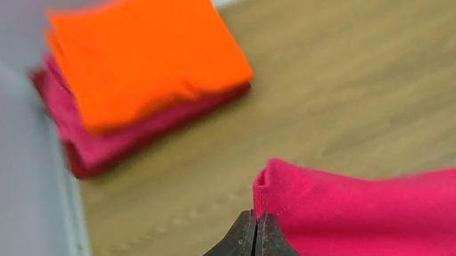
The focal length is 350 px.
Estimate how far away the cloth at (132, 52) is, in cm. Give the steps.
True size: about 21.1 cm
Edges: (63, 77), (222, 20)
Size in the image = sqrt((222 - 63)^2 + (77 - 20)^2) = 169 px
Distance from the camera = focal length * true size / size in the image = 350 * 21.1 / 169 = 43.7 cm
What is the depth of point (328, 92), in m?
0.466
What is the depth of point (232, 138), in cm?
46.0
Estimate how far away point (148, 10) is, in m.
0.474
